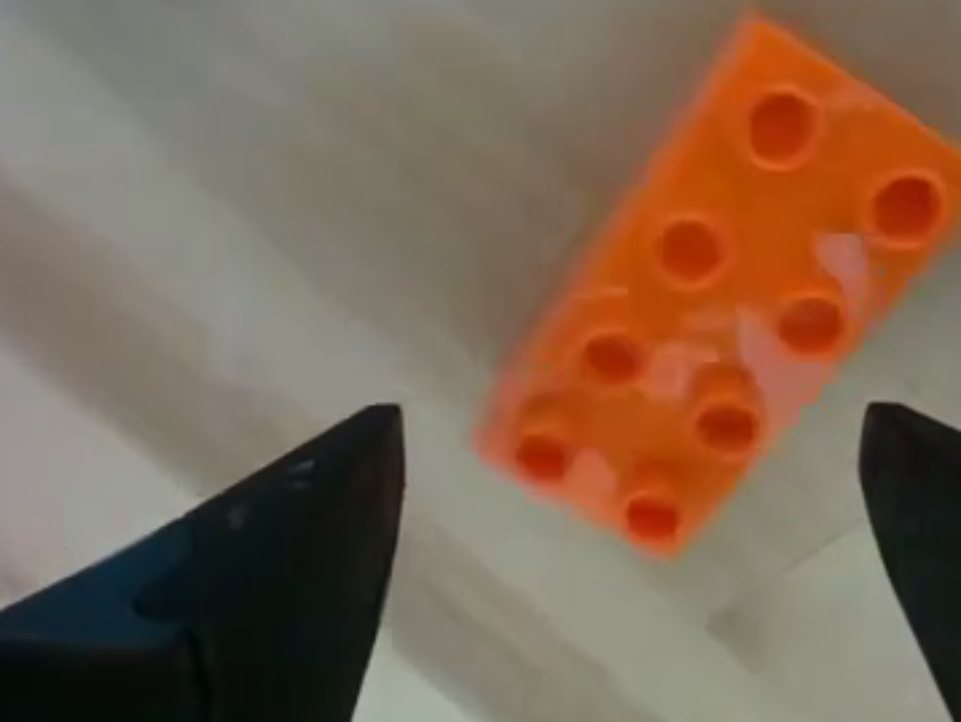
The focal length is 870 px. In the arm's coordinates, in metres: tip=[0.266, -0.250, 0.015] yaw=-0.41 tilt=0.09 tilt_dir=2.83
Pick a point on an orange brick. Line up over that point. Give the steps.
Orange brick: at (739, 315)
Where the gripper would land: (651, 446)
Error right in the image ≈ 0.010 m
Error up in the image ≈ 0.017 m
Image right, in the arm's axes = (cos(yaw), sin(yaw)) = (cos(-0.41), sin(-0.41)) = (0.917, -0.399)
Image up, in the arm's axes = (-sin(yaw), cos(yaw)) = (0.399, 0.917)
Move = error right × image right + error up × image up = 0.010 × (0.917, -0.399) + 0.017 × (0.399, 0.917) = (0.016, 0.012) m
New position = tip + move = (0.266, -0.250) + (0.016, 0.012) = (0.282, -0.238) m
Length of the move = √(0.016² + 0.012²) = 0.02000 m
Lined up before moving (within 0.02 m)? 0.02000 ≥ 0.02, so no
